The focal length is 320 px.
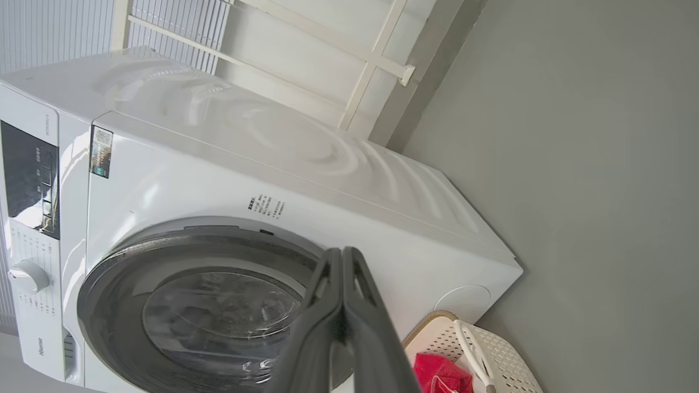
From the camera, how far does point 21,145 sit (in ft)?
1.218

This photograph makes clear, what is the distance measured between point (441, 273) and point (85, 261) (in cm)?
54.2

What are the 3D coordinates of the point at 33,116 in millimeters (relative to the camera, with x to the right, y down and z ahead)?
(-372, -97, 361)

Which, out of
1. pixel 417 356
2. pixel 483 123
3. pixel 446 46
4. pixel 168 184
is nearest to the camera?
pixel 168 184

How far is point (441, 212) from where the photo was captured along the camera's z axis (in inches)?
25.73

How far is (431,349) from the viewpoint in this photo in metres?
0.577

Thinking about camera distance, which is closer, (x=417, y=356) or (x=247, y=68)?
(x=417, y=356)

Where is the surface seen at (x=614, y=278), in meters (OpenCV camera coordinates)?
(0.365, 0.114, 0.444)

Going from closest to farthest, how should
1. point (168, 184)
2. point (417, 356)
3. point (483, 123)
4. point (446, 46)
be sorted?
point (168, 184) → point (417, 356) → point (483, 123) → point (446, 46)

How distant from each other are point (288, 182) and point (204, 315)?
11.85 inches

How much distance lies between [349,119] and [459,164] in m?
0.565

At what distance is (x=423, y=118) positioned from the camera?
4.125ft

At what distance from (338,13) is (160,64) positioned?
2.605 ft

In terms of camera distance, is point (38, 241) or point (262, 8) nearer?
point (38, 241)

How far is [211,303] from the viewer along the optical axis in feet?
1.737

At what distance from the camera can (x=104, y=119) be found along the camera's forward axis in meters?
0.389

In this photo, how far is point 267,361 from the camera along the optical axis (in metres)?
0.615

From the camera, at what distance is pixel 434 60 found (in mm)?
1174

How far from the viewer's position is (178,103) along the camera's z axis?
53.4 centimetres

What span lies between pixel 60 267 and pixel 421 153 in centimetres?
102.6

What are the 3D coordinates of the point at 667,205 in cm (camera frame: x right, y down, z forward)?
(40.5, 1.1, 41.9)

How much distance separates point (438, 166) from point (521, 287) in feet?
1.668

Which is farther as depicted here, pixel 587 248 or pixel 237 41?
pixel 237 41
